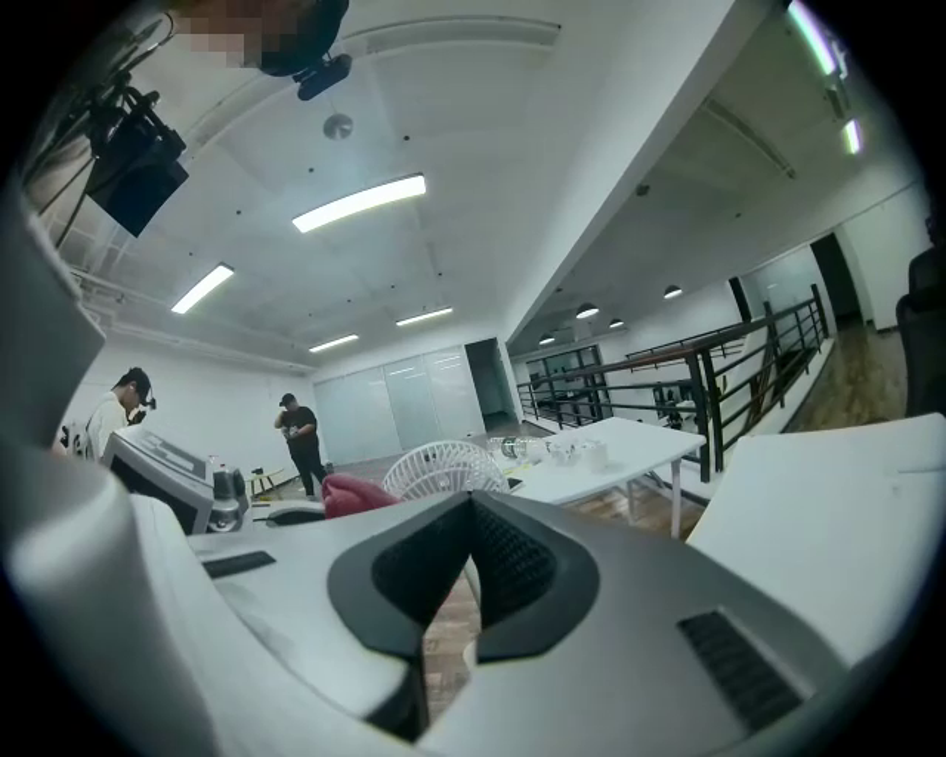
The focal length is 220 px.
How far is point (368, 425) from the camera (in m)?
4.996
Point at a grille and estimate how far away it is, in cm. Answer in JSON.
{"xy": [439, 472], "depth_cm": 20.2}
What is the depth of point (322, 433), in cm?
488.0
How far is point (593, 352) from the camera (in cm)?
553.9
